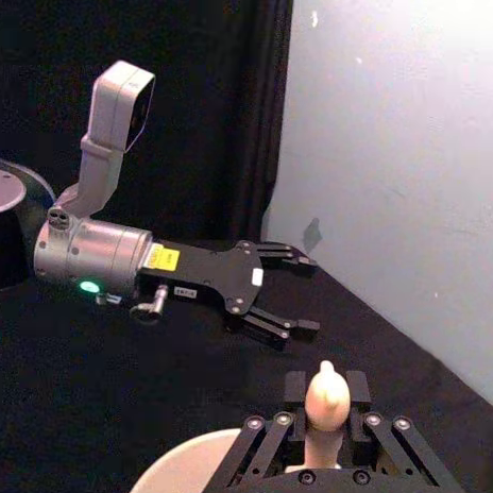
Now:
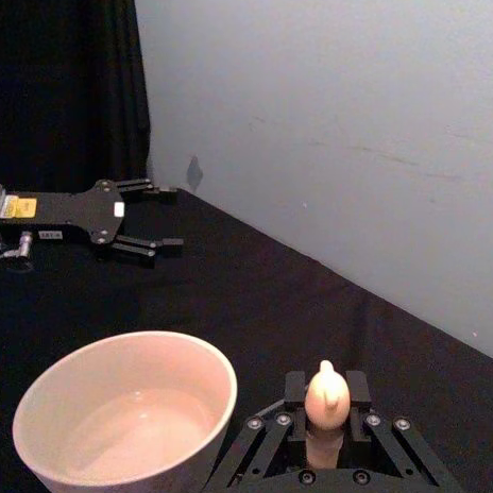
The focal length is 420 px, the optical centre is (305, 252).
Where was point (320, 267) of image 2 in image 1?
[444, 369]
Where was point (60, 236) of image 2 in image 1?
[193, 295]
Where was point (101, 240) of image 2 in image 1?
[235, 310]
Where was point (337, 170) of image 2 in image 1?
[486, 266]
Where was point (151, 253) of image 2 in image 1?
[285, 334]
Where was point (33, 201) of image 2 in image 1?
[176, 253]
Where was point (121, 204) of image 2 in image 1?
[260, 271]
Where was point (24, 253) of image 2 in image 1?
[158, 309]
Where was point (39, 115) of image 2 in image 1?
[180, 156]
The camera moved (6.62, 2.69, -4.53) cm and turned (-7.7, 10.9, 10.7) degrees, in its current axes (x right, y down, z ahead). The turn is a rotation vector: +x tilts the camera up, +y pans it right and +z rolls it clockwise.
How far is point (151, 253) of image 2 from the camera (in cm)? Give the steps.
Match in image 1: (285, 334)
Lens distortion: small
Without the rotation = (285, 334) rotated by (7.7, -10.9, -10.7) degrees = (215, 288)
Shift in x = 215 - 151 = 64 px
Pixels from centre = 215 - 305 = -90 px
Depth = (focal length × move right - pixels from centre × move ahead) / shift = (420 × 6.62 - (-90) × (-4.53)) / 64 = (2780.4 - 407.7) / 64 = 2372.7 / 64 = 37.1 cm
